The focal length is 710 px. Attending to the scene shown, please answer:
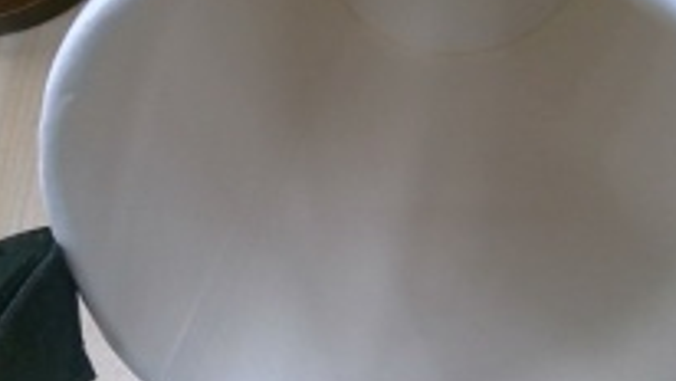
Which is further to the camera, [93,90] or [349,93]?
[349,93]

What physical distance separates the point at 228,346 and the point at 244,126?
3.2 cm

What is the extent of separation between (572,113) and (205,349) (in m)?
0.06

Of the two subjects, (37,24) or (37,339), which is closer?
(37,339)

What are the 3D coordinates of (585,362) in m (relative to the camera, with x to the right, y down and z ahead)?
(0.031, 0.022, 0.090)

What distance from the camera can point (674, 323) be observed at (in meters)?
0.08

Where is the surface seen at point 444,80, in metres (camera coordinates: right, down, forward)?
(0.020, -0.021, 0.139)

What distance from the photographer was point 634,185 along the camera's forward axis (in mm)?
91

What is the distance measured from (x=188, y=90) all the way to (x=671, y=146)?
0.06 metres

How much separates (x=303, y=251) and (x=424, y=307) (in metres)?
0.02

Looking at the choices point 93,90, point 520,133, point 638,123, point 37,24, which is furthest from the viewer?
point 37,24

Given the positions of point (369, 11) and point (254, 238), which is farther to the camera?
point (369, 11)

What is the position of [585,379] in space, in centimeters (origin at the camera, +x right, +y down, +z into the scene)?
(3.0, 2.3, 8.9)

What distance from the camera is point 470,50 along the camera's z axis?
0.14 m

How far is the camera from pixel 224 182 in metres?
0.10

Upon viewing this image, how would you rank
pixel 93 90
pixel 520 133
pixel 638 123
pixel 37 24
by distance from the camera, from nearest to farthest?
pixel 93 90
pixel 638 123
pixel 520 133
pixel 37 24

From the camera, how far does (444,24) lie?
5.47 inches

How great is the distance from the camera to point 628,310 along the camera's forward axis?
8.8 centimetres

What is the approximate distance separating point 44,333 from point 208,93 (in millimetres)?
39

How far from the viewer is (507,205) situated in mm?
112

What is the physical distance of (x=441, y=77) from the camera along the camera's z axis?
14.0cm

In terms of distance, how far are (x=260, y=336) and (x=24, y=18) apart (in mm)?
150

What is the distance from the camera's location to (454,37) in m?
0.14
